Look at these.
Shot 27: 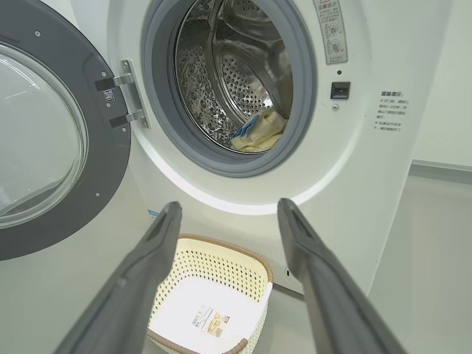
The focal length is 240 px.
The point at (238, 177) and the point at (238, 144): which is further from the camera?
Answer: the point at (238, 144)
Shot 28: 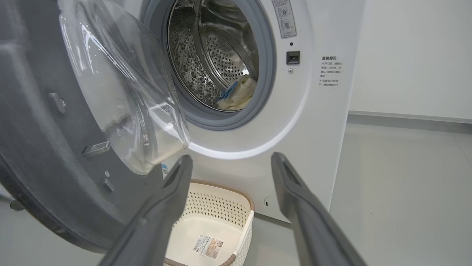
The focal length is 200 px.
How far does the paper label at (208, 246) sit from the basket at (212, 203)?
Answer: about 11.3cm
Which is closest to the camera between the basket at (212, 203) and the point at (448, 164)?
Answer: the basket at (212, 203)
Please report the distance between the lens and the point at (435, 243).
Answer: about 48.8cm
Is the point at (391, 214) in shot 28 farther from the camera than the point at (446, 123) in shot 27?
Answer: no
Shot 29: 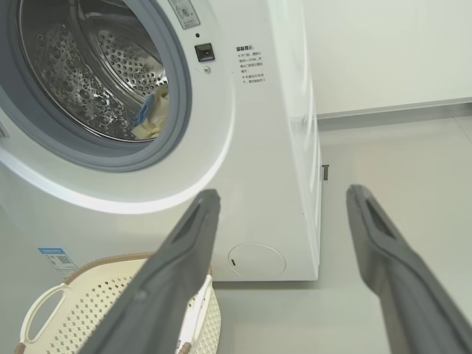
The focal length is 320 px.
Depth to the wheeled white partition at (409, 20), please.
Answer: about 86.3cm
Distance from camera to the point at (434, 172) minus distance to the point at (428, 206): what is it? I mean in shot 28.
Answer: about 10.6cm
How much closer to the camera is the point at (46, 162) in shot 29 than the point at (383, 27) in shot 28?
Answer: 16.4cm
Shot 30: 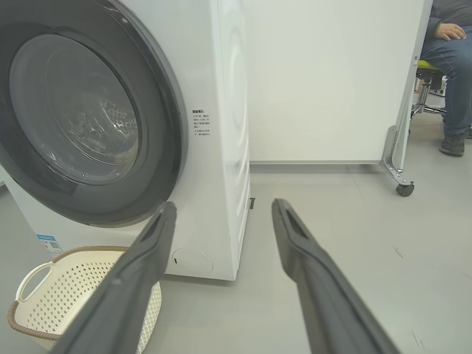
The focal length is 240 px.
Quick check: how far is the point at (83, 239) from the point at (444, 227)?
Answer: about 108.8cm
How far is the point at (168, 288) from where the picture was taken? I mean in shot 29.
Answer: about 7.4cm
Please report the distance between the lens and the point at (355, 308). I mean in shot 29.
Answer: about 57.1cm
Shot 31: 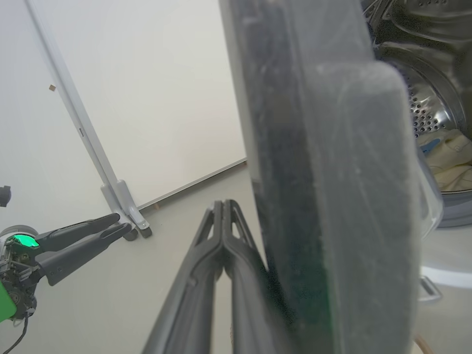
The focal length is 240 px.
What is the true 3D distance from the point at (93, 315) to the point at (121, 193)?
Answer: about 60.2cm
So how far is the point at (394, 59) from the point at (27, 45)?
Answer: about 120.6cm
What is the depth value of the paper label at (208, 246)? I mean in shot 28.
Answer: about 54.6cm
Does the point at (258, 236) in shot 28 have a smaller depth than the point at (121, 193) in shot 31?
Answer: yes
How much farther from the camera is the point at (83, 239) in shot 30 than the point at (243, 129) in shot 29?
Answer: 12.4cm
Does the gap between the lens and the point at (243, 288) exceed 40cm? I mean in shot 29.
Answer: yes
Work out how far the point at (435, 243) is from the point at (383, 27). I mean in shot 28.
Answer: about 73.5cm
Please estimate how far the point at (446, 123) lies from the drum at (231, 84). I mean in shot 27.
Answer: about 71.9cm
